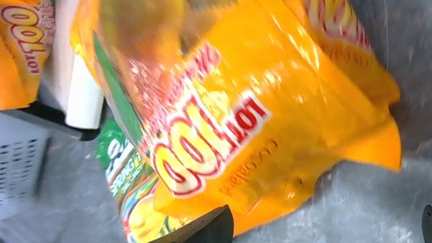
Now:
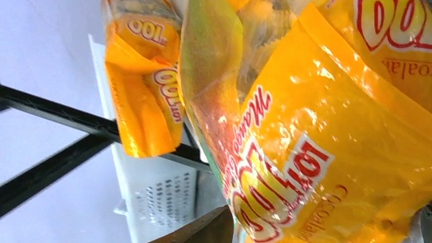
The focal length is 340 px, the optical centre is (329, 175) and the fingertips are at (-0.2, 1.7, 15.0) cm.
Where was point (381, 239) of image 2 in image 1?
[290, 197]
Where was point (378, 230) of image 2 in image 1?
[289, 188]
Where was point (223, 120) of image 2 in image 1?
[158, 70]
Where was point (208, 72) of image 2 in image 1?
[136, 21]
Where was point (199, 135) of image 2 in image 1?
[113, 85]
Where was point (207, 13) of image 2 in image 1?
out of view
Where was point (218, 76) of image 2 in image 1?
[152, 27]
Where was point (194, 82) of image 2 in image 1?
[118, 28]
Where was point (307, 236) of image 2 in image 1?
[230, 188]
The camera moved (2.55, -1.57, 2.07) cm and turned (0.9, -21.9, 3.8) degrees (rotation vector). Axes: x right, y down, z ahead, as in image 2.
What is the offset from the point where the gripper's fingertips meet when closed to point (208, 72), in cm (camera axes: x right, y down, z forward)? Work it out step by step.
Match in image 1: (136, 21)
Lens distortion: small
Corrected for the turn = (136, 21) rotated by (-0.9, 21.9, -3.8) degrees = (276, 54)
Disparity in x = 276 - 208 = 68 px
Pixels from centre = 276 - 329 = -53 px
Depth = (focal length × move right - pixels from centre × move ahead) / disparity = (340 × 2.55 - (-53) × 2.07) / 68 = (867 - (-109.71)) / 68 = 976.71 / 68 = 14.4 cm
Right of the camera = (x - centre x) × depth / focal length = (208 - 329) × 14.4 / 340 = -5.1 cm
Down from the camera = (y - centre y) × depth / focal length = (72 - 175) × 14.4 / 340 = -4.4 cm
From the fingertips = (right, down, depth) - fingertips = (-5.1, -4.4, 14.4) - (-0.2, 1.7, 15.0) = (-4.9, -6.1, -0.6) cm
Between the fingers? no
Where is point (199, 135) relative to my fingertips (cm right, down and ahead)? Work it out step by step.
Match in image 1: (113, 85)
Lens distortion: small
Corrected for the turn = (113, 85) rotated by (-0.9, 21.9, -3.8) degrees = (262, 112)
Disparity in x = 262 - 199 = 63 px
Pixels from centre = 262 - 329 = -67 px
Depth = (focal length × move right - pixels from centre × move ahead) / disparity = (340 × 2.55 - (-67) × 2.07) / 63 = (867 - (-138.69)) / 63 = 1005.69 / 63 = 16.0 cm
Right of the camera = (x - centre x) × depth / focal length = (199 - 329) × 16.0 / 340 = -6.1 cm
Down from the camera = (y - centre y) × depth / focal length = (135 - 175) × 16.0 / 340 = -1.9 cm
From the fingertips = (right, down, depth) - fingertips = (-6.1, -1.9, 16.0) - (-0.2, 1.7, 15.0) = (-5.9, -3.6, 1.0) cm
Between the fingers? no
